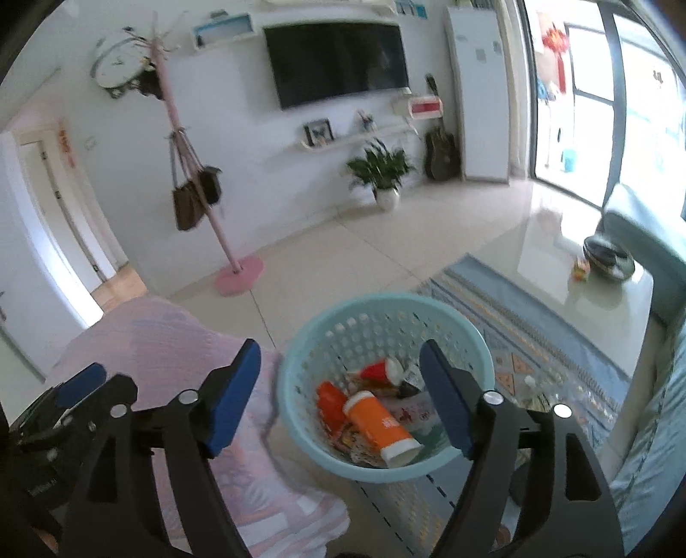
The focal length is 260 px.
I need to know which is nearer the camera, the point at x=272, y=159 or the point at x=233, y=122.
Answer: the point at x=233, y=122
What distance separates the point at x=272, y=159 from the point at x=136, y=171?
Answer: about 0.92m
Who's farther from the camera here, the point at x=512, y=201 or the point at x=306, y=294?
Answer: the point at x=512, y=201
the depth at the point at x=235, y=173?
Answer: about 1.52m
If I'm looking through this camera, how far away is the point at x=273, y=62?
Answer: about 1.18m
